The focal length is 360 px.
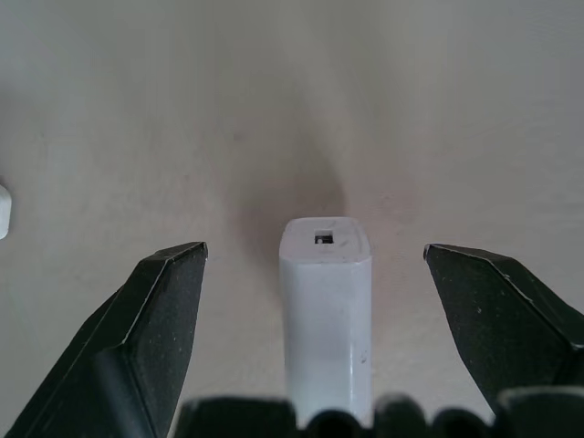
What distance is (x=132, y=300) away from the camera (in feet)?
0.218

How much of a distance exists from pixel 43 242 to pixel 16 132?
0.135 feet

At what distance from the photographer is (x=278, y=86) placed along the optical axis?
0.386 ft

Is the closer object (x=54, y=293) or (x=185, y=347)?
(x=185, y=347)

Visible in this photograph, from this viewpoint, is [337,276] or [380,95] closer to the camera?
[337,276]

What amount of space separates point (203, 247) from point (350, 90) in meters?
0.068

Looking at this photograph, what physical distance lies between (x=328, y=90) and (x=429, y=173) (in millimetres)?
42

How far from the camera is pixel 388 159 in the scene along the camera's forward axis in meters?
0.118

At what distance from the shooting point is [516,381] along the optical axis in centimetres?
6.9

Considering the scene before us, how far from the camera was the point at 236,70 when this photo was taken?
4.65 inches

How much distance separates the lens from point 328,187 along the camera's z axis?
0.122m

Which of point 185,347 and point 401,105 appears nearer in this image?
point 185,347

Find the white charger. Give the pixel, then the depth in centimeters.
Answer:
(327, 310), 8.9 centimeters

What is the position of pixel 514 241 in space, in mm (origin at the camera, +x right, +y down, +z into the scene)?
(75, 7, 118)

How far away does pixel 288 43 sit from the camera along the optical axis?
115 millimetres

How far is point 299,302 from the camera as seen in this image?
9.0cm

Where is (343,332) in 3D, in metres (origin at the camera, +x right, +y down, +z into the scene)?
(0.014, 0.028, 0.088)

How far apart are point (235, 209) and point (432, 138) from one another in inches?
2.76
